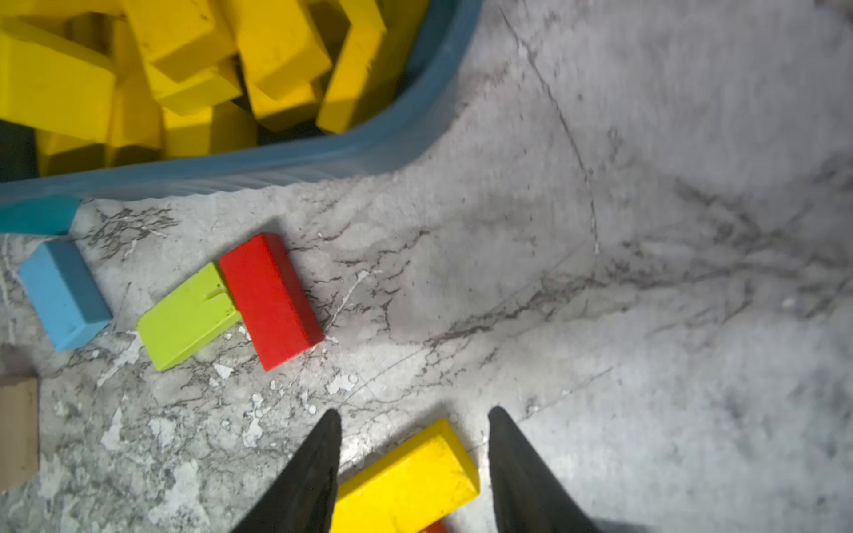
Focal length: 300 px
Q: Which lateral direction should the dark teal plastic tub at [288, 163] be displaced in so that it is horizontally centred in the frame, the camera remaining stationary?
[1] left
[2] right
A: 2
Q: The gripper stays where it is. In which sideways direction in the picture should the lime-green wooden block at [193, 315] be moved to line up with it?
[1] right
[2] left
A: 1
Q: With the dark teal plastic tub at [288, 163] as the fixed target, is the lime-green wooden block at [193, 315] moved down or up in the image?
[1] up
[2] down
A: 1
Q: Relative to the lime-green wooden block at [193, 315], is the dark teal plastic tub at [288, 163] closer to or farther from the camera?
[1] farther
[2] closer
A: 2
